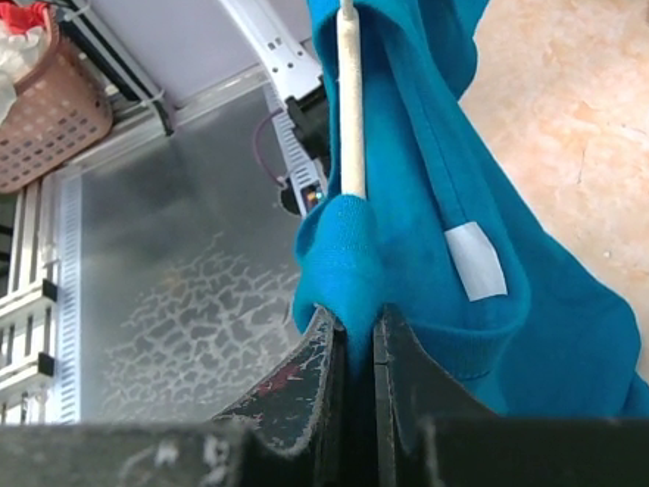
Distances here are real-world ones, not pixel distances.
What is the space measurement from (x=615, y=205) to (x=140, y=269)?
62.4 centimetres

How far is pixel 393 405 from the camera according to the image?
3.07 inches

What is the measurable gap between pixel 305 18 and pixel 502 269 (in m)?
0.86

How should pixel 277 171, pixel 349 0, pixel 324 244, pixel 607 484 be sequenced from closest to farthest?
pixel 607 484, pixel 324 244, pixel 349 0, pixel 277 171

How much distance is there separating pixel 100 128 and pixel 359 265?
984 millimetres

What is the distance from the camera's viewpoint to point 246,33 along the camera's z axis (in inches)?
25.26

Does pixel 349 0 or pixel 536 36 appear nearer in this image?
pixel 349 0

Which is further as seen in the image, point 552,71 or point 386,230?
point 552,71

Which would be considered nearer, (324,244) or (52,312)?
(324,244)

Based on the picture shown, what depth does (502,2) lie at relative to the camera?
0.84 meters

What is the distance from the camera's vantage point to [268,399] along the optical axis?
0.267 feet

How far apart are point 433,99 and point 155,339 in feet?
2.18

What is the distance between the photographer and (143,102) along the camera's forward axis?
3.164 feet

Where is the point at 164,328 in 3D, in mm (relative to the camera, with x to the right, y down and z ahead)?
(-202, 108, 761)

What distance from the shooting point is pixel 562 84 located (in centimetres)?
72.2

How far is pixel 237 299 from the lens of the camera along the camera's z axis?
2.427 ft

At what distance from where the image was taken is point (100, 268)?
86.5 cm

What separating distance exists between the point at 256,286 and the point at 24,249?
44.5 cm

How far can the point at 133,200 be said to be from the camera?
0.92 meters

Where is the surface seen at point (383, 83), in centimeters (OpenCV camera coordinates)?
(1.7, -4.6, 16.3)

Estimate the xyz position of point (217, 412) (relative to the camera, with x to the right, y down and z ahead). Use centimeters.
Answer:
(-11.9, 18.9, 66.7)

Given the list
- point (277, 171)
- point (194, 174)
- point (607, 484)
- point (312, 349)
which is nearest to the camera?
point (607, 484)

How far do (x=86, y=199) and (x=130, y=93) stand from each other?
18.8 centimetres
